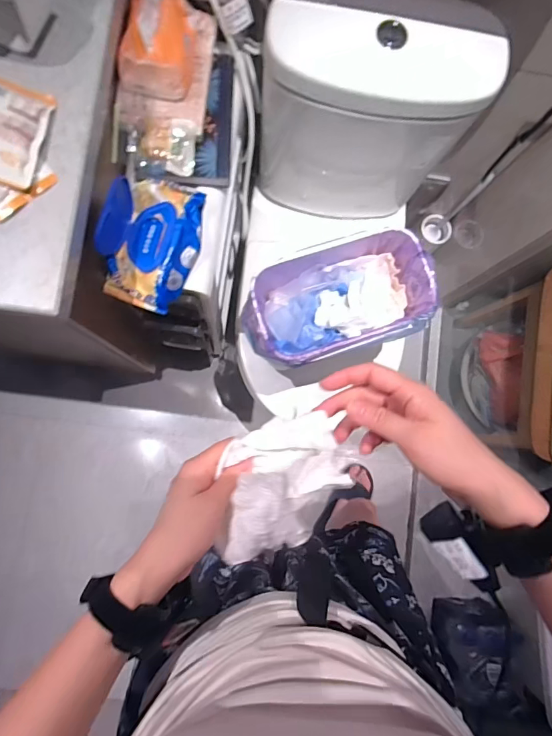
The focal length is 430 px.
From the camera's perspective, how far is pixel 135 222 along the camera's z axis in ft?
2.118

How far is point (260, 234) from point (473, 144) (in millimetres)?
556

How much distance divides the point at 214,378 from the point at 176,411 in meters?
0.158

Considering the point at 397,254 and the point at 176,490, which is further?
the point at 397,254

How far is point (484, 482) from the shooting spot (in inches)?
11.77

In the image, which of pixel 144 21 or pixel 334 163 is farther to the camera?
pixel 334 163

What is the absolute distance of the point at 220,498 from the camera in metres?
0.328

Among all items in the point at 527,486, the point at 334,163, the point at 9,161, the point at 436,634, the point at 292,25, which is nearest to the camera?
the point at 527,486

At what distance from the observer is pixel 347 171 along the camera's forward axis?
40.92 inches

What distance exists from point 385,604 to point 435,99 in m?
0.722

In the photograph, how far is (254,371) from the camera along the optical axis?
905 mm

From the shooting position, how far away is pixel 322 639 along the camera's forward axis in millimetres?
326

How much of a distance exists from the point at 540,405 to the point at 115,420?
1.140 meters

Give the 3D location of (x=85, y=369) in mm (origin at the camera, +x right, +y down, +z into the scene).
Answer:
(-649, 6, 1426)

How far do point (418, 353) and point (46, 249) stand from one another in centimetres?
118.2

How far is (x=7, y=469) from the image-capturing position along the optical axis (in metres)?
1.290

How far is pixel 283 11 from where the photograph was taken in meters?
0.640

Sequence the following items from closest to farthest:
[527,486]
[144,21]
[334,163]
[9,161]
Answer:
[527,486] → [9,161] → [144,21] → [334,163]

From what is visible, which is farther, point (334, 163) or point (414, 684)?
point (334, 163)

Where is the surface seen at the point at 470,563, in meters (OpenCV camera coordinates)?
(0.152, 0.154, 0.335)

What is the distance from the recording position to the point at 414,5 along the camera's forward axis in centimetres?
69.1

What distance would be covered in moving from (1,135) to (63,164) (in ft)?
0.216

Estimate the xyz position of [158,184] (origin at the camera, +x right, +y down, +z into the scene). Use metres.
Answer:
(-0.173, -0.269, 0.633)
